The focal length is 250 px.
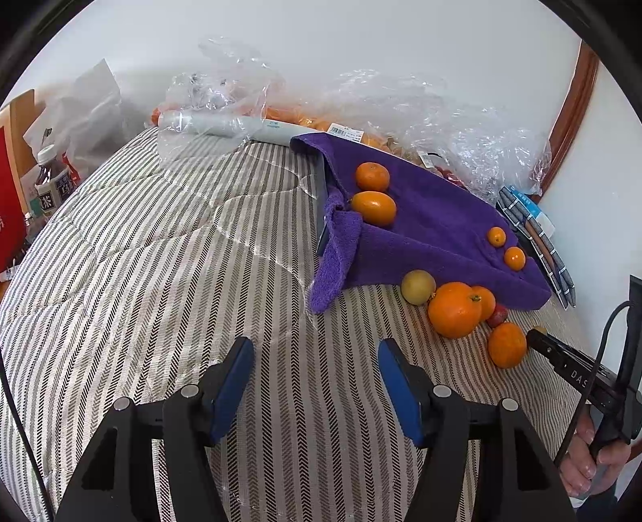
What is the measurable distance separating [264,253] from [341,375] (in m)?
0.096

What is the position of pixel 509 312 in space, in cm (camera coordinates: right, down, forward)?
(21.9, 5.4, 22.1)

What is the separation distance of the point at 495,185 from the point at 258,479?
0.526 metres

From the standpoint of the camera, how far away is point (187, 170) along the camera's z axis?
0.719 feet

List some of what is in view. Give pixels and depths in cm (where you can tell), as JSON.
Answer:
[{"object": "big orange", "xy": [454, 308], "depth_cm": 14.9}, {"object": "bottle", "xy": [48, 180]}, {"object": "tray", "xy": [442, 225], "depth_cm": 27.4}]

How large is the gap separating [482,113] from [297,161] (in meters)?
0.371

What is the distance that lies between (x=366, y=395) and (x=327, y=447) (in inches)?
1.45

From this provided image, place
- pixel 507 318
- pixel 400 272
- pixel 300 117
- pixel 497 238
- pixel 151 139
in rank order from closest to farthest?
pixel 400 272 < pixel 507 318 < pixel 151 139 < pixel 497 238 < pixel 300 117

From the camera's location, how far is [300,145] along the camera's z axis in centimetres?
29.9

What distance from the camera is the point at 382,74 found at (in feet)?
1.173

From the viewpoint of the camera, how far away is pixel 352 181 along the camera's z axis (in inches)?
10.99

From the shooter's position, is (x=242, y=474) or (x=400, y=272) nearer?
(x=242, y=474)

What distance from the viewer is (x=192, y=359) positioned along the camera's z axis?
10.4 cm

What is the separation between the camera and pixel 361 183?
0.874 feet

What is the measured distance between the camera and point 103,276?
0.114 meters

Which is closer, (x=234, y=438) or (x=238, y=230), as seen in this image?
(x=234, y=438)

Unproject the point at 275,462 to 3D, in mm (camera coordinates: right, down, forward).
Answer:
(-20, 88, 81)

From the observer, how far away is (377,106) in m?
0.389
